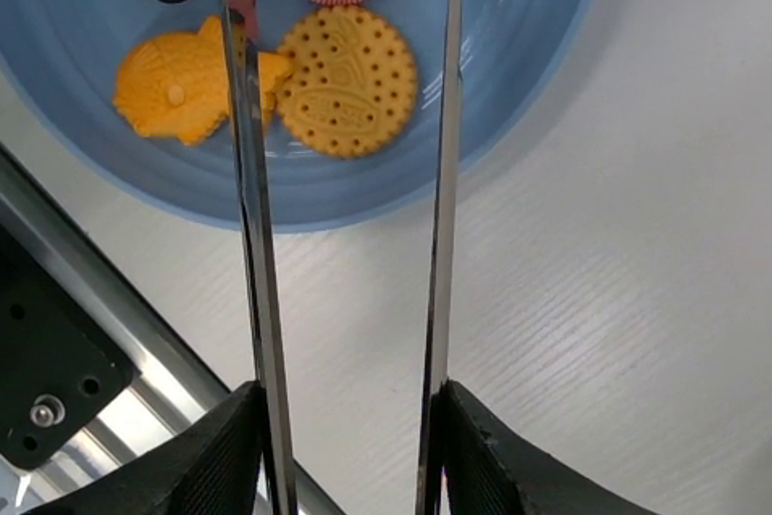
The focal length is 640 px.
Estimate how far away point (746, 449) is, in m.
0.240
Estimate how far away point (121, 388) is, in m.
0.250
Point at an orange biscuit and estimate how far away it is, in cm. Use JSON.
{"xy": [348, 102], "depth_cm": 20.0}
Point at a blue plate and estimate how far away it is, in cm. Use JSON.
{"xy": [57, 2], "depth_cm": 20.8}
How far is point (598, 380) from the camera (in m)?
0.237
